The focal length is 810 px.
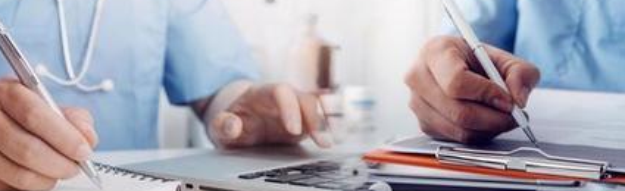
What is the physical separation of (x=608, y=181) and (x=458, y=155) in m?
0.11

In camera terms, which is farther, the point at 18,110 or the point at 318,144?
the point at 318,144

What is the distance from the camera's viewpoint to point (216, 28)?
1.06 meters

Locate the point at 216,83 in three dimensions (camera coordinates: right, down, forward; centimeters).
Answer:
(-13, -2, 106)

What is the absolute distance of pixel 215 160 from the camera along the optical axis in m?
0.73

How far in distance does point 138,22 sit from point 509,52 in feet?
1.51

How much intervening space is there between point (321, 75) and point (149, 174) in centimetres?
41

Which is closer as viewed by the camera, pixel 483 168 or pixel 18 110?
pixel 18 110

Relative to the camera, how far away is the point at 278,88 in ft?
2.87

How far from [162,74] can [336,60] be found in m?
0.22

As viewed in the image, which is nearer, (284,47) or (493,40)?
(493,40)

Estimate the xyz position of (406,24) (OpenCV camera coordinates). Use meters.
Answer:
(0.11, -0.08, 0.92)

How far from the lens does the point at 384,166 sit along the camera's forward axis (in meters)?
0.72

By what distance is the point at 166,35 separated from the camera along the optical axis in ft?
3.42

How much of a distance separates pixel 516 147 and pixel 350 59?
0.33 meters

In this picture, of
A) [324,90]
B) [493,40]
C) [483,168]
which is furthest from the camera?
[324,90]

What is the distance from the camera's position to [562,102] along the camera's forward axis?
78 centimetres

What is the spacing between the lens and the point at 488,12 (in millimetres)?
813

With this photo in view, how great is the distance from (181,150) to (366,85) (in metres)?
0.23

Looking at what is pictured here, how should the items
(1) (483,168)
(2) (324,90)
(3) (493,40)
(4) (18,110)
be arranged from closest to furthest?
1. (4) (18,110)
2. (1) (483,168)
3. (3) (493,40)
4. (2) (324,90)

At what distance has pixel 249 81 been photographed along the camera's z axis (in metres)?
1.05

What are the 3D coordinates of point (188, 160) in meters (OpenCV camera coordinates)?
(-0.11, 0.06, 0.73)

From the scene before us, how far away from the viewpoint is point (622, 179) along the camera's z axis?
597 millimetres
